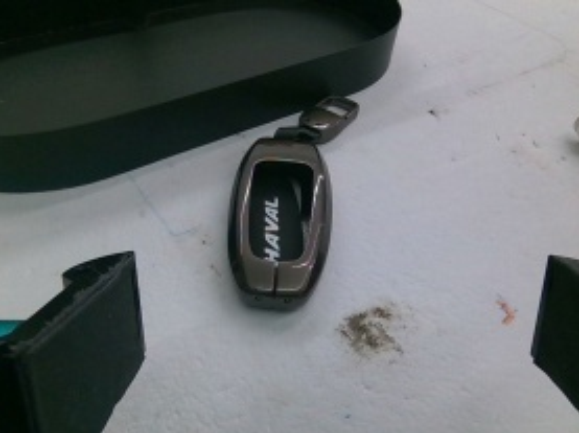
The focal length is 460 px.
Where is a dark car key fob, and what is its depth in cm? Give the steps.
Position in the image: (281, 195)
Endpoints: (235, 188), (331, 209)
Size in pixels = sqrt((331 - 235)**2 + (209 - 188)**2) = 98 px
Actual size ~ 4.1 cm
Depth = focal length * actual size / size in pixels = 460 * 4.1 / 98 = 19.2 cm
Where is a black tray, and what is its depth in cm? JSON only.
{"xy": [30, 95], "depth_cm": 24.9}
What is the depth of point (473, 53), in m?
0.32
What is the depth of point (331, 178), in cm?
22.1
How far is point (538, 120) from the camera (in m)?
0.27
